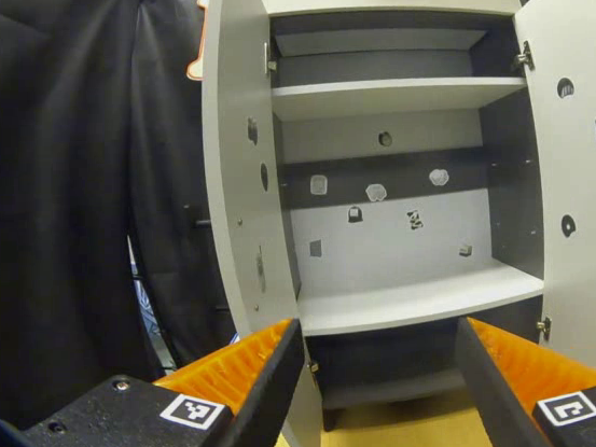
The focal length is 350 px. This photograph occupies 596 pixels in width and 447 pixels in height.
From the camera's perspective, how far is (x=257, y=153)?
0.41m

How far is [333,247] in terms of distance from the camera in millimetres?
811

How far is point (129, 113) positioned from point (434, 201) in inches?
33.00

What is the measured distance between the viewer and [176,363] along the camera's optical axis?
92.9 cm

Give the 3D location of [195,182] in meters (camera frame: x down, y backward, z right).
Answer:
(-0.112, -0.876, -0.273)

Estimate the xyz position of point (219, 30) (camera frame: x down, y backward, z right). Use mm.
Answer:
(-192, -263, -83)

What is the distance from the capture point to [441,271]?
77.8cm

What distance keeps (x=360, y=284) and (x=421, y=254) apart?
17.3 centimetres

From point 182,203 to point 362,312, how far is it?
0.56 m

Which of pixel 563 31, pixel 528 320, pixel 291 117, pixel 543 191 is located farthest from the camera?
pixel 291 117

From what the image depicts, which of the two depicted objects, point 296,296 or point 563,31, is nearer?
point 563,31

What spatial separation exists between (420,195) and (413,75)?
0.34 m

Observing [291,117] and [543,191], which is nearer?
[543,191]

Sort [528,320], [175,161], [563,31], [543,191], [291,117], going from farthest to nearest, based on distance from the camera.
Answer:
[175,161]
[291,117]
[528,320]
[543,191]
[563,31]

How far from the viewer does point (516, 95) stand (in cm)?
52.9

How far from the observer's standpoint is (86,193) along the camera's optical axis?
2.224 ft

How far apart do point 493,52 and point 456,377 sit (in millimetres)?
811

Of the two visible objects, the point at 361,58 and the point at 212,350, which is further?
the point at 212,350

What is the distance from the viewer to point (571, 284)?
42.6 cm

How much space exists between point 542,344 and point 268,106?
70.7 cm

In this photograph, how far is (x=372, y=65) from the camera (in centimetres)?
74.3

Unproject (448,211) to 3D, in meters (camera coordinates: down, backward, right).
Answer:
(-0.026, -0.778, 0.364)

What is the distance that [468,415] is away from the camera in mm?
608
